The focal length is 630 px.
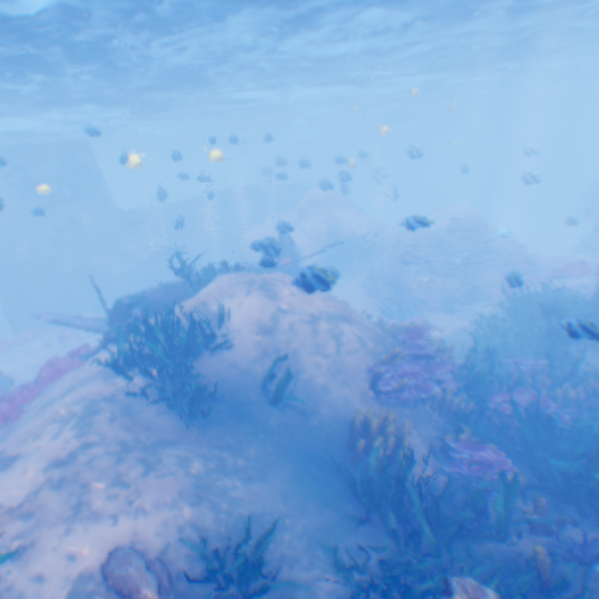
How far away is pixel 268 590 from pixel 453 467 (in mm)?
4299

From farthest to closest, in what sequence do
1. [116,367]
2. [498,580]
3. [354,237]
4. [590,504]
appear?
[354,237] > [116,367] > [590,504] > [498,580]

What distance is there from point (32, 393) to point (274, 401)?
21.8 ft

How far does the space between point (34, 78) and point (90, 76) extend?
274cm

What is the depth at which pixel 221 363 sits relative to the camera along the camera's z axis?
44.0 feet

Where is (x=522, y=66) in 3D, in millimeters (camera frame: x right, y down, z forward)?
(15071, -16515, 46594)

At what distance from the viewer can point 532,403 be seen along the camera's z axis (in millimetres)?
13681

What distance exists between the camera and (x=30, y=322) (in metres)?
33.3

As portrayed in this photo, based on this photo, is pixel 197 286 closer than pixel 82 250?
Yes

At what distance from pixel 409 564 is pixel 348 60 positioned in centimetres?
3066

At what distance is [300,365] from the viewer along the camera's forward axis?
1355 centimetres

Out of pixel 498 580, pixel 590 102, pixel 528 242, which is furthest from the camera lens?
pixel 590 102

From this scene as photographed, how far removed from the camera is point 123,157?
720 inches

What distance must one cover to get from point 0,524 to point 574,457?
362 inches

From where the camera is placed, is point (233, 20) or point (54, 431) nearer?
point (54, 431)

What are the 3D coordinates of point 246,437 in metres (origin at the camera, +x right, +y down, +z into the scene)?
(-1.07, 2.48, 12.10)

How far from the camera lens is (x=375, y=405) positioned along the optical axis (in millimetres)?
13483

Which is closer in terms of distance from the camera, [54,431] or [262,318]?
[54,431]

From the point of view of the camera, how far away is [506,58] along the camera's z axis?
42352 mm

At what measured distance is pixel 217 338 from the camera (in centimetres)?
1381

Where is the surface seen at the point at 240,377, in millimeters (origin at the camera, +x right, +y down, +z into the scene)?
(-1298, 1549, 13266)

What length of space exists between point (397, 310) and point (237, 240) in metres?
12.5

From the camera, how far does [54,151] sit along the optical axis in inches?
1488
